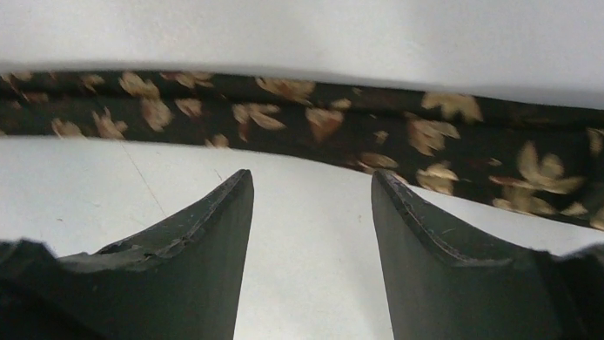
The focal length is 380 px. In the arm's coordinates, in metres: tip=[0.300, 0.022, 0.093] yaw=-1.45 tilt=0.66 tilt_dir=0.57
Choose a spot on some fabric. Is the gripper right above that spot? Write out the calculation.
Fabric: pixel (568, 165)
Where the gripper would land: (355, 123)
Error right in the image ≈ 0.111 m
Error up in the image ≈ -0.013 m
Image right, in the arm's axes = (cos(yaw), sin(yaw)) = (cos(-1.45), sin(-1.45)) = (0.121, -0.993)
Image up, in the arm's axes = (-sin(yaw), cos(yaw)) = (0.993, 0.121)
Move = error right × image right + error up × image up = 0.111 × (0.121, -0.993) + (-0.013) × (0.993, 0.121) = (0.001, -0.112) m
New position = tip + move = (0.300, 0.022) + (0.001, -0.112) = (0.301, -0.090) m
Length of the move = √(0.001² + (-0.112)²) = 0.112 m
Lined up (within 0.02 m)? 0.112 ≥ 0.02, so no
